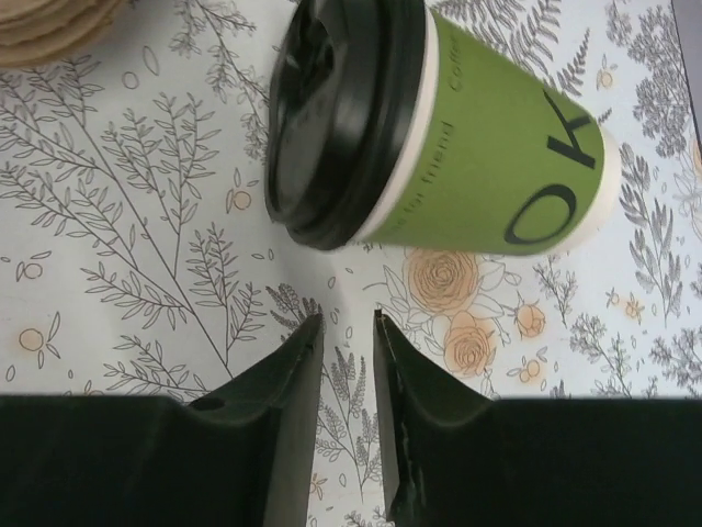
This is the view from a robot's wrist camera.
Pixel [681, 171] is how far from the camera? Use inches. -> 9.8
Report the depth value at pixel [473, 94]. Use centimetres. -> 10.6
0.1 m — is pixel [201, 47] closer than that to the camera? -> no
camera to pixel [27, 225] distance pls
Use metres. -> 0.161
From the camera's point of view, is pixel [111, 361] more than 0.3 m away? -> no
